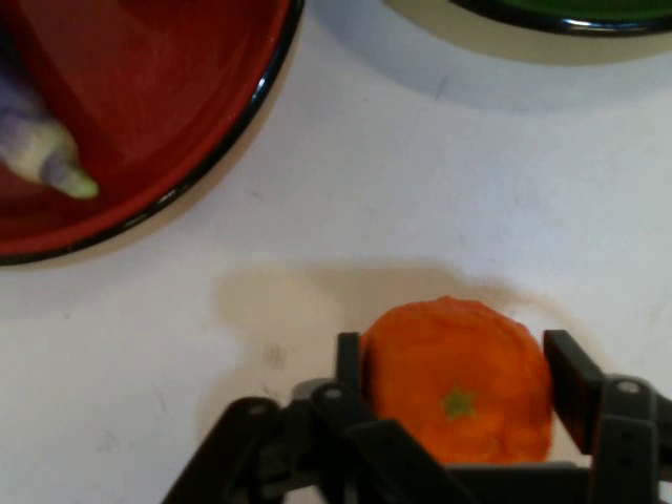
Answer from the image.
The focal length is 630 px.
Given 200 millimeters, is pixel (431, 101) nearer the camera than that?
no
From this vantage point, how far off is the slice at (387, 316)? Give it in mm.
no slice visible
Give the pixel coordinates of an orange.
(458, 395)
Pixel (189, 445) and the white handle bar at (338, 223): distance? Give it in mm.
not in this picture
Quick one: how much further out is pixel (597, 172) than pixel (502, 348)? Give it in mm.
79
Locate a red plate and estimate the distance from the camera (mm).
(158, 95), 256 millimeters
